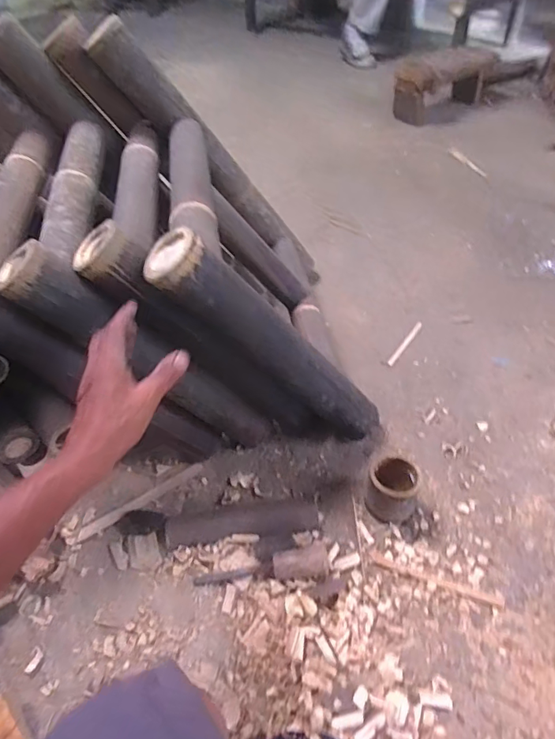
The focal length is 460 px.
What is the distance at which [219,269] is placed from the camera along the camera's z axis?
1.881 feet

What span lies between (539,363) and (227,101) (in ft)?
5.633

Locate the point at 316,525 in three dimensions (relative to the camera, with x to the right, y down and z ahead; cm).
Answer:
(6.4, 25.5, 75.9)

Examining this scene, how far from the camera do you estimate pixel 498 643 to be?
63.9 centimetres

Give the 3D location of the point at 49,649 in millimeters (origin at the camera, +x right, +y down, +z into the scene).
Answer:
(-320, 393, 651)

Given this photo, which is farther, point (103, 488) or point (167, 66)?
point (167, 66)

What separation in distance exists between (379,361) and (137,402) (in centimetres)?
66.6

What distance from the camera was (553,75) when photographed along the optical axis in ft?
6.240

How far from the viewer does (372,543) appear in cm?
73.7

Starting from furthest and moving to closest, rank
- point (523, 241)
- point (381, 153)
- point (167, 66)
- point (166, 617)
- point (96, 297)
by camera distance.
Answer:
point (167, 66), point (381, 153), point (523, 241), point (166, 617), point (96, 297)

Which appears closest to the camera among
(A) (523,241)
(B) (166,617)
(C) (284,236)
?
(B) (166,617)

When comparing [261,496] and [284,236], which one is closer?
[261,496]

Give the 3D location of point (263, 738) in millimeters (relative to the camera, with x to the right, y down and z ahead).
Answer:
(-17, 455, 571)

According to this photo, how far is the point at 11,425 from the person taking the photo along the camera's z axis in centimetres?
83.4

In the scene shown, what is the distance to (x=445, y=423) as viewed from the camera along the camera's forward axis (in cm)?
89.3

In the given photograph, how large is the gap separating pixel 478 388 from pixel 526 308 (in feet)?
0.993

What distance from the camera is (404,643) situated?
640 millimetres

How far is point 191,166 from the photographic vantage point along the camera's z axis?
0.755 meters

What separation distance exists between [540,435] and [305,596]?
52.7cm

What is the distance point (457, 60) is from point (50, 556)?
91.50 inches

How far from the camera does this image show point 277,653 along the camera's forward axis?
2.083 feet

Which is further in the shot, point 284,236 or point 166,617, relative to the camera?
point 284,236

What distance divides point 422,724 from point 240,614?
26.8 cm
